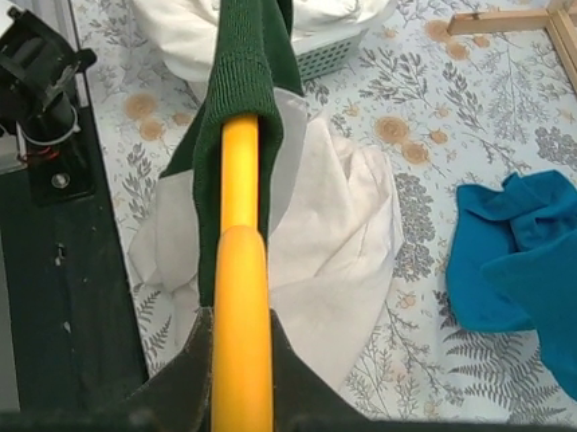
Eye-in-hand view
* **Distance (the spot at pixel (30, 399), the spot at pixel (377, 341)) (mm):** 337
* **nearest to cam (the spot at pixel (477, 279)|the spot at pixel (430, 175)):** spot at pixel (477, 279)
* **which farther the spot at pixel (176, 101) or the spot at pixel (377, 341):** spot at pixel (176, 101)
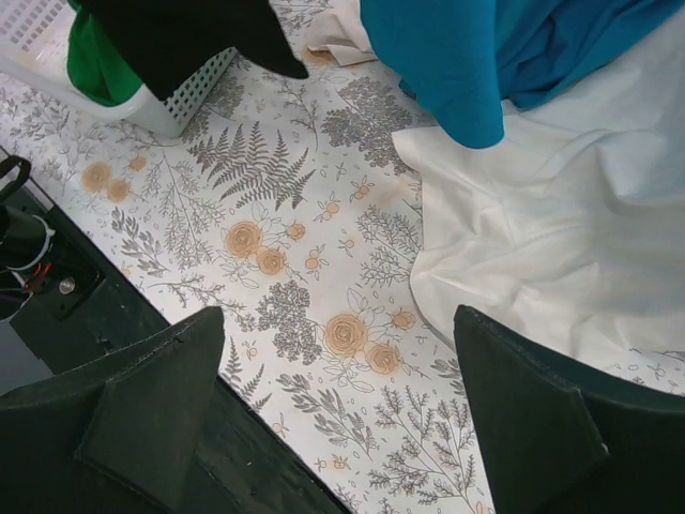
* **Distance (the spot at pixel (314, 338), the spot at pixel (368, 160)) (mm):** 190
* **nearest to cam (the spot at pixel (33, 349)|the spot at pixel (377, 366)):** spot at pixel (377, 366)
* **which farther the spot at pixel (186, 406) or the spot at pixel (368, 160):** spot at pixel (368, 160)
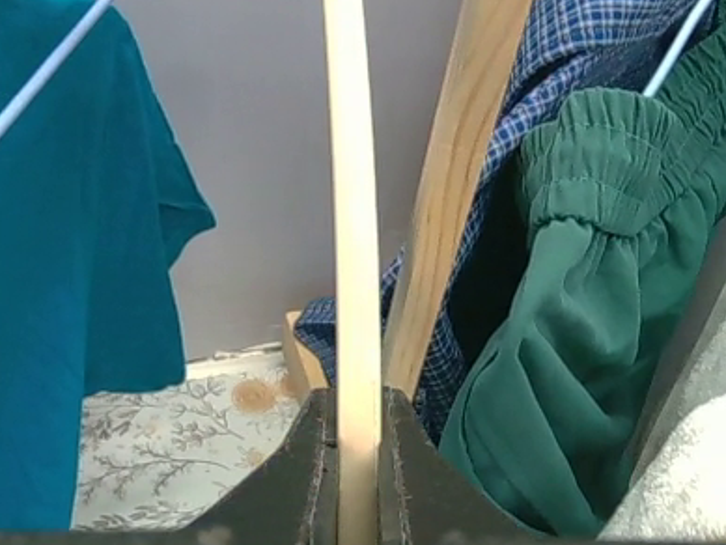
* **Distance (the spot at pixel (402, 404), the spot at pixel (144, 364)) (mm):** 348
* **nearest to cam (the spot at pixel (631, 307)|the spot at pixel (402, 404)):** spot at pixel (402, 404)
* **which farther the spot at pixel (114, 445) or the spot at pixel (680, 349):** spot at pixel (114, 445)
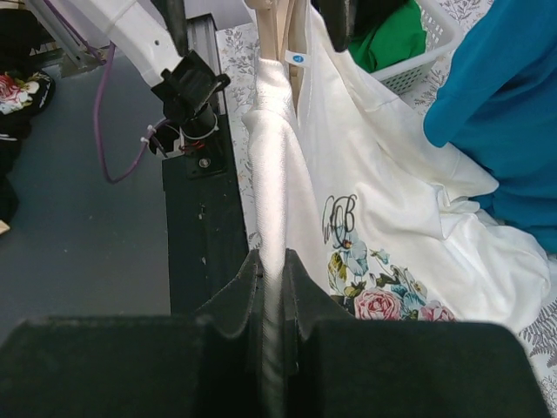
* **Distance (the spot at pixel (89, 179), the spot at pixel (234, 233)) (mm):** 298
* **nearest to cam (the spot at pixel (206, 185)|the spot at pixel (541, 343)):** spot at pixel (541, 343)
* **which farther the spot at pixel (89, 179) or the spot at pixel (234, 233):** spot at pixel (89, 179)
